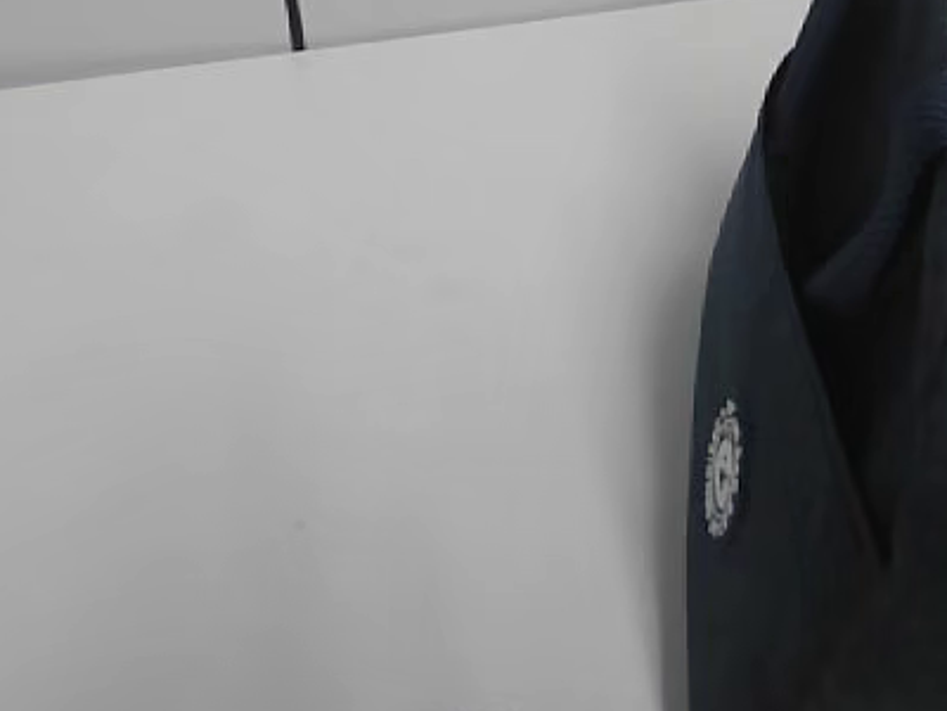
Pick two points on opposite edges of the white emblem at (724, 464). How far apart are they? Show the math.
Real size ≈ 3.3 cm
Edges: (724, 406), (724, 534)
Apparent size = 534 − 406 = 128 px
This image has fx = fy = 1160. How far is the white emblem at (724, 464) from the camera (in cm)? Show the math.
Distance from the camera = focal length × real size ÷ apparent size = 1160 × 3.3 ÷ 128 = 29.9 cm
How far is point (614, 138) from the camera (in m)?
0.511
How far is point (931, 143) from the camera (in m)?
0.226
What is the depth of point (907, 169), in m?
0.231
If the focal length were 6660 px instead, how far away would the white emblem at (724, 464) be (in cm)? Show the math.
Distance from the camera = focal length × real size ÷ apparent size = 6660 × 3.3 ÷ 128 = 171.7 cm
